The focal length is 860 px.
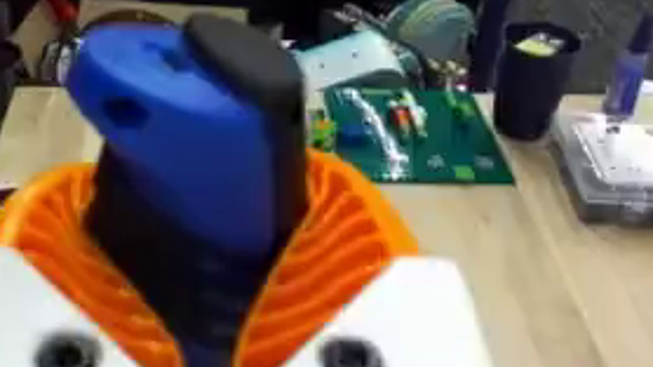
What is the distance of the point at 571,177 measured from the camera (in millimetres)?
848

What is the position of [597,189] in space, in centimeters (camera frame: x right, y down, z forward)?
(23.9, 0.4, 82.7)

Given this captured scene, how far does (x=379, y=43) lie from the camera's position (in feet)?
3.59

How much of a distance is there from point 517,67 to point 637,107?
186 millimetres

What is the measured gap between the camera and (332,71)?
1061 millimetres

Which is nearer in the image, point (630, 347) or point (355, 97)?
point (630, 347)

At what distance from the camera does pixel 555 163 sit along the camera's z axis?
0.90 meters

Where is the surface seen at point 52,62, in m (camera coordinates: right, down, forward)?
(-0.339, -0.150, 1.026)

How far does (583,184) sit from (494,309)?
0.18 metres

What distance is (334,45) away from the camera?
1.09 meters

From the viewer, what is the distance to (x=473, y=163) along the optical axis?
0.88 metres

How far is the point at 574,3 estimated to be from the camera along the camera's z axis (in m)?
3.27

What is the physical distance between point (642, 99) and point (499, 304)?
1.343 feet

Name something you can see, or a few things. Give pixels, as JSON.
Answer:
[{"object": "screwdriver", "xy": [186, 168]}]

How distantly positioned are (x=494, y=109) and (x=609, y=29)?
2371 millimetres

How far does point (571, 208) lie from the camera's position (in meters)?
0.84
